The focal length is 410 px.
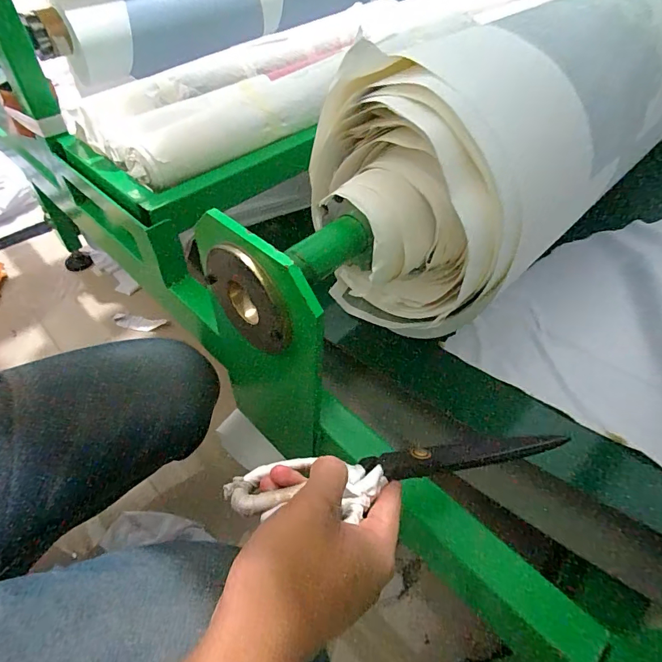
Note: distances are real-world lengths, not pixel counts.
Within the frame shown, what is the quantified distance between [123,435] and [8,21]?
60.4cm

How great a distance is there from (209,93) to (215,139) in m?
0.130

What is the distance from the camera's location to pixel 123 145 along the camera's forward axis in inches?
20.35

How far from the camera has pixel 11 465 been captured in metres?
0.376

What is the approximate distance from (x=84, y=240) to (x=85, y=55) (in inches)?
17.65

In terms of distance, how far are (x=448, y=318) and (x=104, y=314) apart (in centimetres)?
86.8

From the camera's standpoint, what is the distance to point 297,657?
0.201 metres

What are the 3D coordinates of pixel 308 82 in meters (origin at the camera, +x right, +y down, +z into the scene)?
(-0.037, -0.392, 0.640)

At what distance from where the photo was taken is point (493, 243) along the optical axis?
41.6 cm

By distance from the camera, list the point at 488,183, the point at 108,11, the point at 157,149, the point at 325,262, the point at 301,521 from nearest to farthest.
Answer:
the point at 301,521, the point at 488,183, the point at 325,262, the point at 157,149, the point at 108,11

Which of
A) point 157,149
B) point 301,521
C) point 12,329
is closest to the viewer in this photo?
point 301,521

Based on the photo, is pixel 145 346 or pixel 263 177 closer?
pixel 145 346

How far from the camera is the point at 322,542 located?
0.710ft

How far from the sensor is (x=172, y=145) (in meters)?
0.523

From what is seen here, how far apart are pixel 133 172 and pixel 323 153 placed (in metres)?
0.272

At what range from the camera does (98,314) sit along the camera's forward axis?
0.988 meters

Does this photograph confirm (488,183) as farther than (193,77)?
No

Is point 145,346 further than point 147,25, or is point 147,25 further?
point 147,25

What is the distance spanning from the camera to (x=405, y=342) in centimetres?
57.4

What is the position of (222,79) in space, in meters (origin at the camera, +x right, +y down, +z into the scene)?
(-0.178, -0.411, 0.648)

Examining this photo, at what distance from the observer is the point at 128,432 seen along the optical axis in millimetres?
465

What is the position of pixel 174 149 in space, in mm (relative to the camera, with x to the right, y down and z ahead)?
(-208, -242, 524)

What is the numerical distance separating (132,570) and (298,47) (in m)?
0.835
